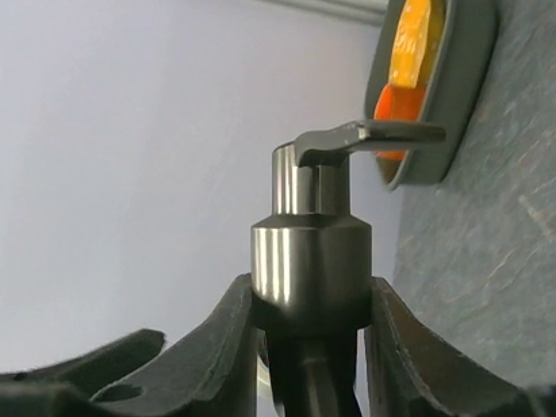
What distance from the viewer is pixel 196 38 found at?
0.875 metres

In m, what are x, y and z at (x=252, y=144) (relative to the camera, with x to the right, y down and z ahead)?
(-0.040, -0.103, 0.855)

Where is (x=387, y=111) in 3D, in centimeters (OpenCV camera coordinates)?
(13.0, -11.5, 61.8)

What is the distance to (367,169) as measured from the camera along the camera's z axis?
2.810 feet

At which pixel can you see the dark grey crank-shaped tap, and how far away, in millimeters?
(311, 279), 118 millimeters

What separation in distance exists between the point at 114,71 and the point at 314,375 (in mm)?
823

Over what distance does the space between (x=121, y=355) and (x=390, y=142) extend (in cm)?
21.1

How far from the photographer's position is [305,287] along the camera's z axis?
0.118 meters

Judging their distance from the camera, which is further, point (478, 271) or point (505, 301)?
point (478, 271)

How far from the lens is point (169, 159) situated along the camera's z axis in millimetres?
839

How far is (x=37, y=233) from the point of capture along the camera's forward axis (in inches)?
31.61

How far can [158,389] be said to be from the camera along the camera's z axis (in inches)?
2.98

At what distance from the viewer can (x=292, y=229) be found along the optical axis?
0.119 metres

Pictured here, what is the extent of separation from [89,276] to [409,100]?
0.522 m

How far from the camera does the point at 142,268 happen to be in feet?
2.649

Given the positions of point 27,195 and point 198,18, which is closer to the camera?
point 27,195

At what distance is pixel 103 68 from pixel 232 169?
0.838 ft

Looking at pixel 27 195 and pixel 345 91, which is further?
pixel 345 91
